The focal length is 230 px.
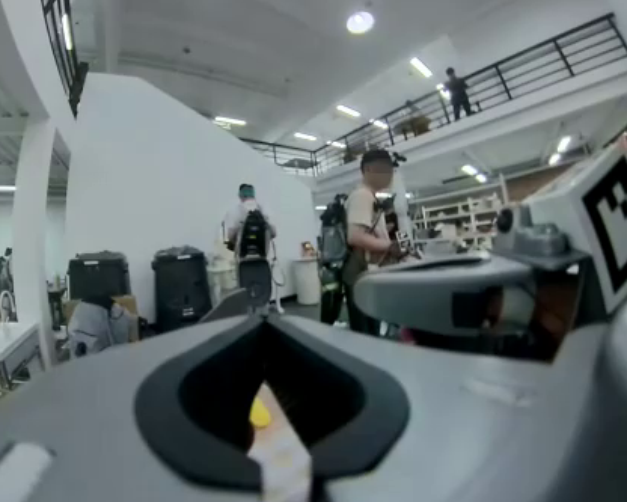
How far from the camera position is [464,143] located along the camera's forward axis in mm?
3685

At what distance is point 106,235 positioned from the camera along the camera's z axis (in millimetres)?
1959

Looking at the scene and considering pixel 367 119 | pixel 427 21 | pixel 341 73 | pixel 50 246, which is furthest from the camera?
pixel 367 119

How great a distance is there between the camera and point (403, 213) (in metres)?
4.669

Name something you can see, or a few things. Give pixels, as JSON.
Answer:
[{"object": "corn cob", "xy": [259, 409]}]

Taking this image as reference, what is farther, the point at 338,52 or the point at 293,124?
the point at 293,124

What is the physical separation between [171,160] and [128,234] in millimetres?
1166

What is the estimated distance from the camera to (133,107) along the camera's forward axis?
79.49 inches

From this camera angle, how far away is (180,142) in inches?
100.37

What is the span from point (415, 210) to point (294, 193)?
2.794 meters

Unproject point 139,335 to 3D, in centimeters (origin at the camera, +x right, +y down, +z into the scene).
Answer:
(-118.3, 67.2, 130.9)

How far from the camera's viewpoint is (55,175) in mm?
2168

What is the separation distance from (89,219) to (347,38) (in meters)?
6.167

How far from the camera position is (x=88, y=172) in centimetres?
173.1

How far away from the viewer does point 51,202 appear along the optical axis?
100.54 inches

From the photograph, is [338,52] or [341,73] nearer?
[338,52]

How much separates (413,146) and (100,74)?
5.684m

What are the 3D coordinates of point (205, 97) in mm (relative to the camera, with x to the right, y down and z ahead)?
(-3103, -4602, 5232)
